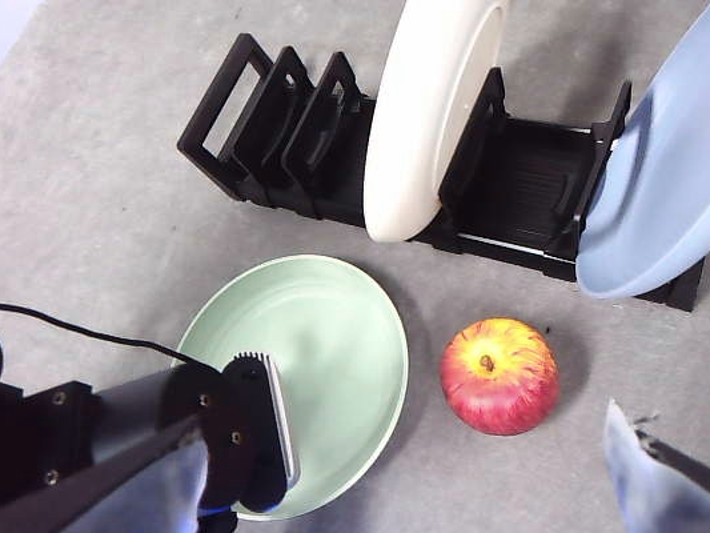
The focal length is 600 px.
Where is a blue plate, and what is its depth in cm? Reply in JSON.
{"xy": [700, 147], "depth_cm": 34.9}
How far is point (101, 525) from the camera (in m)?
0.090
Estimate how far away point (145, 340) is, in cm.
53.1
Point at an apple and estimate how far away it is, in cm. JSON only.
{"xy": [497, 376], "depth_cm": 35.4}
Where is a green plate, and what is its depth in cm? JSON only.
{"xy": [320, 347], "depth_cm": 47.2}
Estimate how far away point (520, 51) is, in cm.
51.6
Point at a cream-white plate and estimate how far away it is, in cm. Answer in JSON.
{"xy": [433, 115], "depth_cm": 31.5}
